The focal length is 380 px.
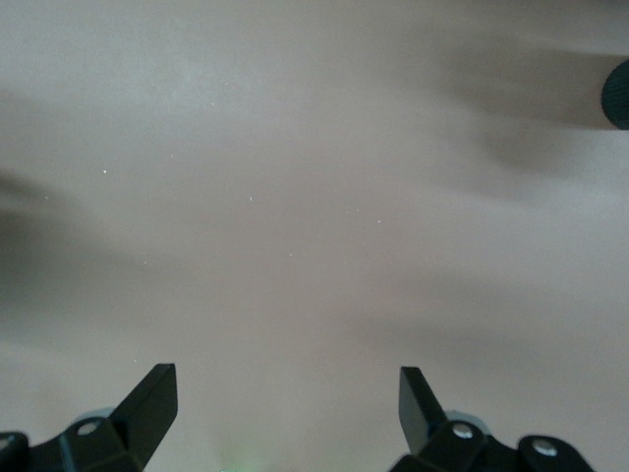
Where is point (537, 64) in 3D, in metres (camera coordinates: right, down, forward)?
(0.299, -0.235, 0.512)

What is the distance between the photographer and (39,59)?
0.53m

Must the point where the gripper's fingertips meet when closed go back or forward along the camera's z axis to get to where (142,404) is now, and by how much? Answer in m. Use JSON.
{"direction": "back", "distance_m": 0.043}

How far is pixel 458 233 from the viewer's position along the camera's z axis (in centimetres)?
56.2

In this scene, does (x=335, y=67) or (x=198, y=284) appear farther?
(x=198, y=284)

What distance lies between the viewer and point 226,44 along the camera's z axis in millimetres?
521

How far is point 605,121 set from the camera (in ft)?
1.72

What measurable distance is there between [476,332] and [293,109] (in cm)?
43.7

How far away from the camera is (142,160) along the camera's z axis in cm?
55.8

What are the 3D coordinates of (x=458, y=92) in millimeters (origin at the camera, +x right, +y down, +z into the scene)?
(196, -200, 523)

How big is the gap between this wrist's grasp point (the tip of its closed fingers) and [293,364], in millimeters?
475

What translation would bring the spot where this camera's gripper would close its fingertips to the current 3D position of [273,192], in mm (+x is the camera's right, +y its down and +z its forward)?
(-53, -126, 396)

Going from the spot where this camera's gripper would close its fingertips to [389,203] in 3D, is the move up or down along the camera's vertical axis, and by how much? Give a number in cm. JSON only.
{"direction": "up", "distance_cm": 11.0}

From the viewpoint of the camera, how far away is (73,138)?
0.56 m

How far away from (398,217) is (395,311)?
0.15 metres

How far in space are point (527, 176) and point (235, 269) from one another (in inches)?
17.76

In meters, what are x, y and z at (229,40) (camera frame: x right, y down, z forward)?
(-0.121, -0.271, 0.520)

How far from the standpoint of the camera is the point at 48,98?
1.787ft

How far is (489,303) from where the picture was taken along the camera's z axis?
0.58 meters

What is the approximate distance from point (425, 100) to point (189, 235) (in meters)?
0.40

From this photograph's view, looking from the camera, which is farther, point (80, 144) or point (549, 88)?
point (80, 144)

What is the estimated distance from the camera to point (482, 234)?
0.56m

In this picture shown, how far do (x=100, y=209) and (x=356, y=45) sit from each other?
1.460ft

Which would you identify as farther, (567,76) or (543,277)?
(543,277)

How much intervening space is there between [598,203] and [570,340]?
21.6 cm
